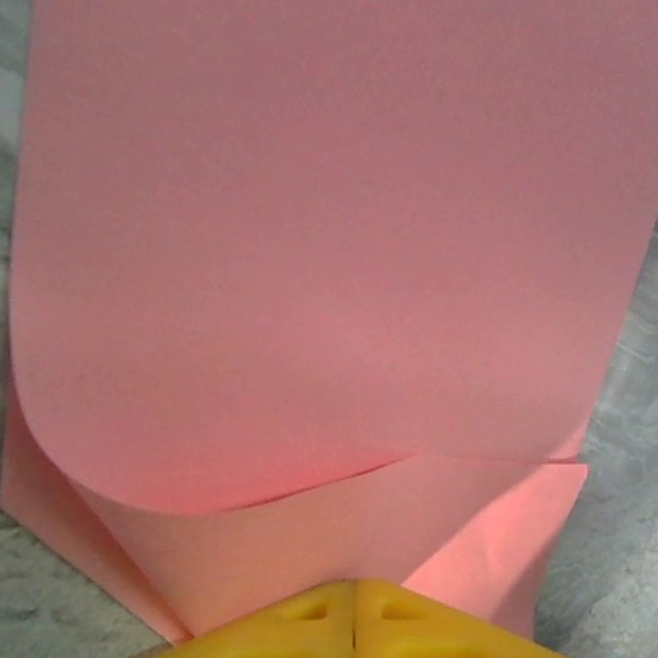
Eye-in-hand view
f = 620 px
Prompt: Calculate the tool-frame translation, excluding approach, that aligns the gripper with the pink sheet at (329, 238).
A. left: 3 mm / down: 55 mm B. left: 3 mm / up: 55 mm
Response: B

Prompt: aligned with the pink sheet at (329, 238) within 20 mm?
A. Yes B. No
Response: B

